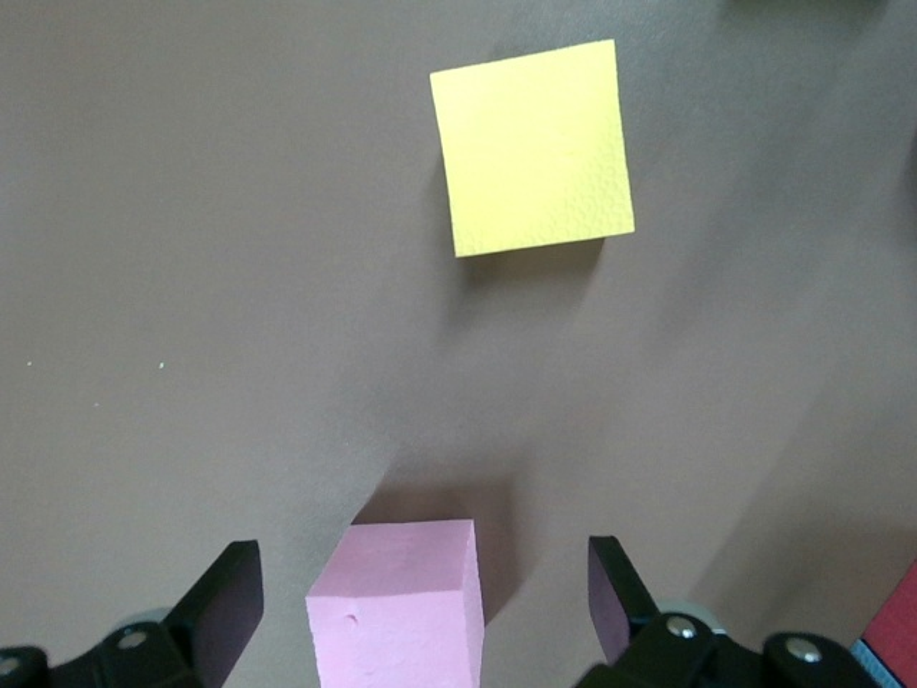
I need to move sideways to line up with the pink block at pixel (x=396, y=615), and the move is 14 mm left.
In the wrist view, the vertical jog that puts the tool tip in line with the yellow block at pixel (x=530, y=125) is 128 mm up.
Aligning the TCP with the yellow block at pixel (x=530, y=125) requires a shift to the right.
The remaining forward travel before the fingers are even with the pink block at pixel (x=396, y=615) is 46 mm.
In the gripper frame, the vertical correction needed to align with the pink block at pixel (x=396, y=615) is 51 mm down.
